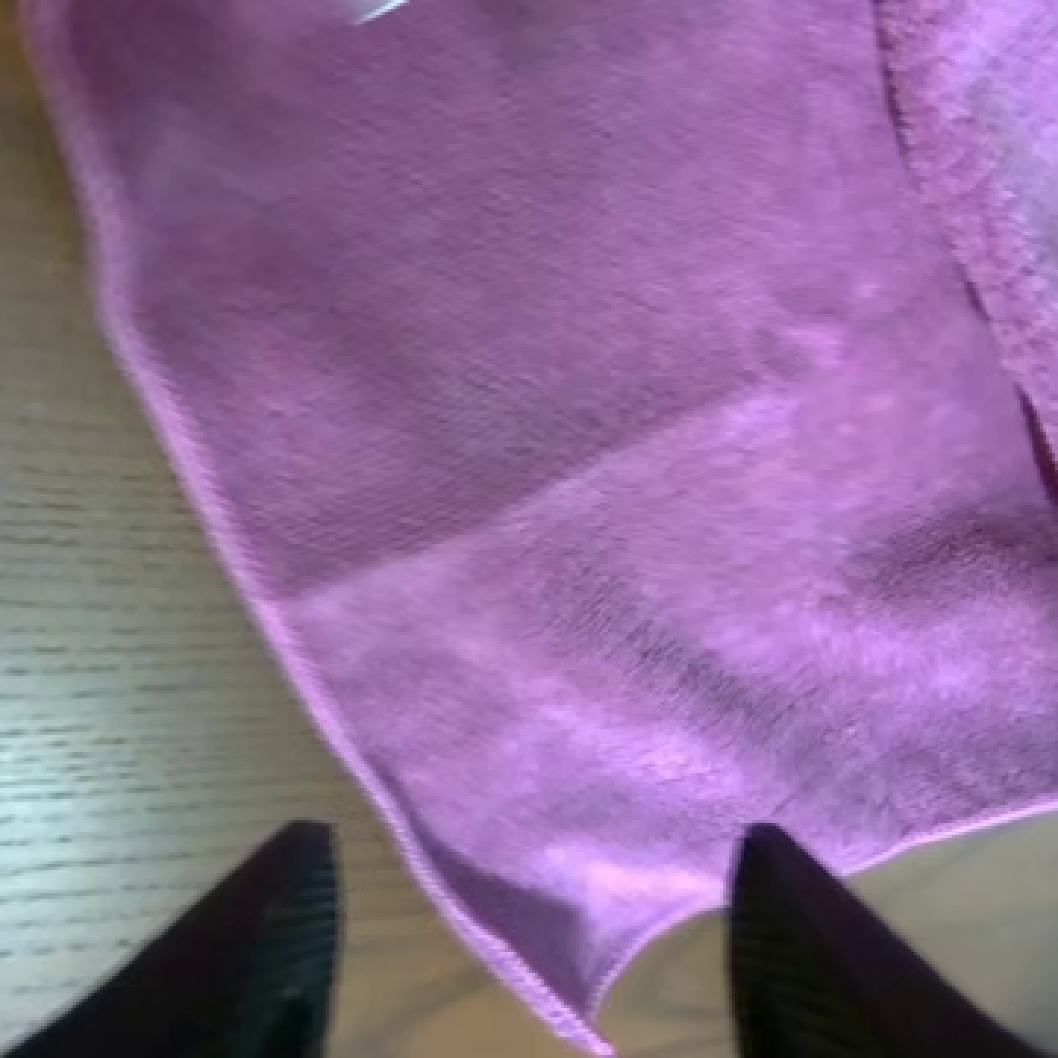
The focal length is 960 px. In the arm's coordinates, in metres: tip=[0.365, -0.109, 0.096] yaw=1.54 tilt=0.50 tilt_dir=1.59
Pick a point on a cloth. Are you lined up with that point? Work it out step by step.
Cloth: pixel (606, 310)
Where the gripper would land: (248, 495)
Error right in the picture ≈ 0.077 m
Error up in the picture ≈ 0.029 m
Picture right, in the arm's axes = (cos(yaw), sin(yaw)) = (cos(1.54), sin(1.54)) = (0.031, 1.000)
Picture up, in the arm's axes = (-sin(yaw), cos(yaw)) = (-1.000, 0.031)
Move = error right · picture right + error up · picture up = 0.077 · (0.031, 1.000) + 0.029 · (-1.000, 0.031) = (-0.027, 0.078) m
Goal = tip + move = (0.365, -0.109) + (-0.027, 0.078) = (0.338, -0.031) m
Distance to move = √((-0.027)² + 0.078²) = 0.083 m
Lined up (within 0.02 m)? 0.083 ≥ 0.02, so no
